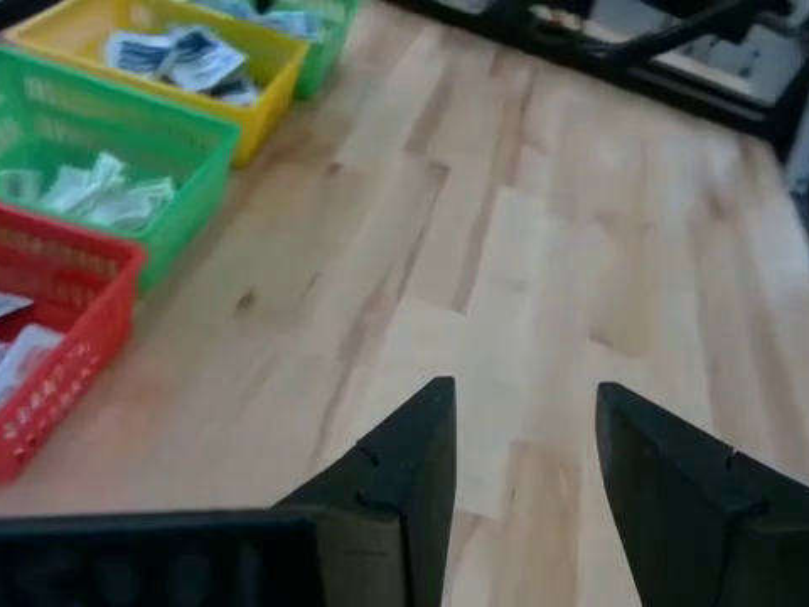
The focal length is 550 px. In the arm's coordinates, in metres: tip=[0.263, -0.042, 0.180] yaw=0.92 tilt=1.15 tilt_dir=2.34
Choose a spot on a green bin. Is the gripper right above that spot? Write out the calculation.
Green bin: pixel (34, 117)
Where the gripper would land: below the picture
Gap right in the picture: about -0.260 m
Gap up in the picture: about 0.262 m
Picture right, in the arm's axes = (cos(yaw), sin(yaw)) = (cos(0.92), sin(0.92)) = (0.606, 0.796)
Picture up, in the arm's axes = (-sin(yaw), cos(yaw)) = (-0.796, 0.606)
Move = gap right * picture right + gap up * picture up = -0.260 * (0.606, 0.796) + 0.262 * (-0.796, 0.606) = (-0.366, -0.048) m
Target = tip + move = (0.263, -0.042) + (-0.366, -0.048) = (-0.103, -0.090) m
Distance to move = sqrt((-0.366)^2 + (-0.048)^2) = 0.369 m
Lined up (within 0.02 m)? 0.369 >= 0.02, so no
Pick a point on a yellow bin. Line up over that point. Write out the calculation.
Yellow bin: pixel (64, 34)
Where the gripper would land: below the picture
Gap right in the picture: about -0.269 m
Gap up in the picture: about 0.327 m
Picture right, in the arm's axes = (cos(yaw), sin(yaw)) = (cos(0.92), sin(0.92)) = (0.606, 0.796)
Picture up, in the arm's axes = (-sin(yaw), cos(yaw)) = (-0.796, 0.606)
Move = gap right * picture right + gap up * picture up = -0.269 * (0.606, 0.796) + 0.327 * (-0.796, 0.606) = (-0.423, -0.016) m
Target = tip + move = (0.263, -0.042) + (-0.423, -0.016) = (-0.160, -0.058) m
Distance to move = sqrt((-0.423)^2 + (-0.016)^2) = 0.423 m
Lined up before moving (within 0.02 m)? 0.423 >= 0.02, so no
